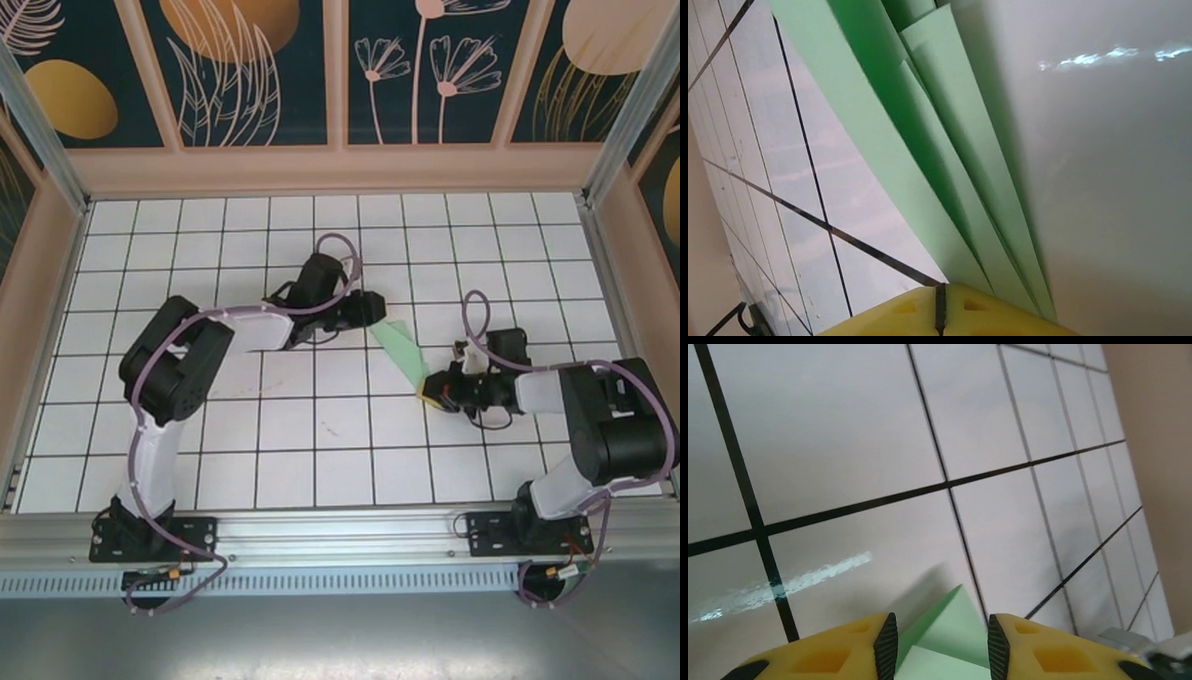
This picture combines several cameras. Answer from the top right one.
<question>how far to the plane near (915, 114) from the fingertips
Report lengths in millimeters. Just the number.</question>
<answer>46</answer>
